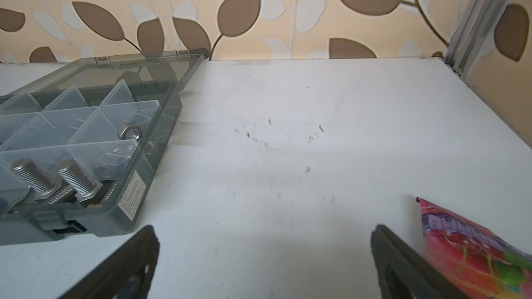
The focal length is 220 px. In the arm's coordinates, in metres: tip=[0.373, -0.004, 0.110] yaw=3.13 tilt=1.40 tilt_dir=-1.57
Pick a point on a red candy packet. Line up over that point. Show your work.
Red candy packet: pixel (511, 281)
Going straight down, the gripper lands: below the picture
Gap right in the picture ≈ 0.135 m
Gap up in the picture ≈ 0.001 m
Picture right, in the arm's axes = (cos(yaw), sin(yaw)) = (cos(3.13), sin(3.13)) = (-1.000, 0.012)
Picture up, in the arm's axes = (-sin(yaw), cos(yaw)) = (-0.012, -1.000)
Move = gap right × picture right + gap up × picture up = 0.135 × (-1.000, 0.012) + 0.001 × (-0.012, -1.000) = (-0.135, 0.001) m
Target = tip + move = (0.373, -0.004) + (-0.135, 0.001) = (0.238, -0.003) m
Distance to move = √((-0.135)² + 0.001²) = 0.135 m
Lined up to begin with (within 0.02 m)? 0.135 ≥ 0.02, so no
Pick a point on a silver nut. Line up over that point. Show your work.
Silver nut: pixel (129, 131)
Going straight down, the gripper lands: below the picture
Gap right in the picture ≈ -0.172 m
Gap up in the picture ≈ 0.160 m
Picture right, in the arm's axes = (cos(yaw), sin(yaw)) = (cos(3.13), sin(3.13)) = (-1.000, 0.012)
Picture up, in the arm's axes = (-sin(yaw), cos(yaw)) = (-0.012, -1.000)
Move = gap right × picture right + gap up × picture up = -0.172 × (-1.000, 0.012) + 0.160 × (-0.012, -1.000) = (0.170, -0.162) m
Target = tip + move = (0.373, -0.004) + (0.170, -0.162) = (0.543, -0.166) m
Distance to move = √(0.170² + (-0.162)²) = 0.235 m
Lined up to begin with (within 0.02 m)? 0.235 ≥ 0.02, so no
